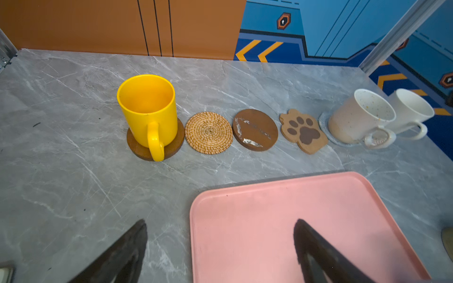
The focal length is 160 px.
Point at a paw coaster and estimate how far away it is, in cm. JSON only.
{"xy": [304, 131], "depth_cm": 39.9}
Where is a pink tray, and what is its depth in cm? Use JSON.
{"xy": [269, 220], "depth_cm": 27.5}
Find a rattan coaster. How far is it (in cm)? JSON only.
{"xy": [208, 132], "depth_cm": 34.9}
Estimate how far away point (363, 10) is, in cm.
51.1
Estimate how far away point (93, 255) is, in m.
0.216
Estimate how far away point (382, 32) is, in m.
0.585
